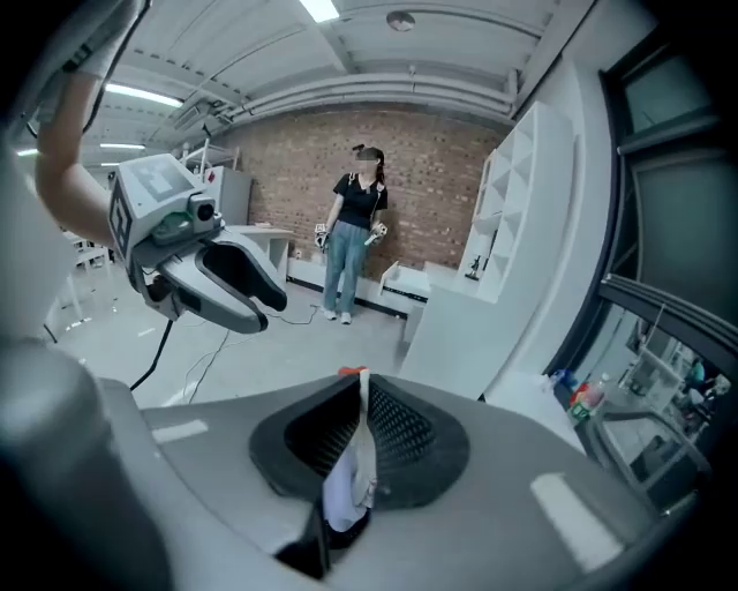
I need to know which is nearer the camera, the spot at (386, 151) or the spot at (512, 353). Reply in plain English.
The spot at (386, 151) and the spot at (512, 353) differ in depth, and the closer of them is the spot at (512, 353).

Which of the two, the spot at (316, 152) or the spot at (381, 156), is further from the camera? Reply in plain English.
Seen from the camera, of the spot at (316, 152) and the spot at (381, 156) the further one is the spot at (316, 152).

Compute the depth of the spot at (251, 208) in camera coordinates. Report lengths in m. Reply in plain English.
The image puts the spot at (251, 208) at a depth of 2.35 metres.

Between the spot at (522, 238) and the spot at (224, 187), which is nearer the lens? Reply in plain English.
The spot at (224, 187) and the spot at (522, 238) differ in depth, and the closer of them is the spot at (522, 238).

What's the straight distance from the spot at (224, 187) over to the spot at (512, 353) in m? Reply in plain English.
The segment joining the spot at (224, 187) and the spot at (512, 353) has a length of 3.43 metres.

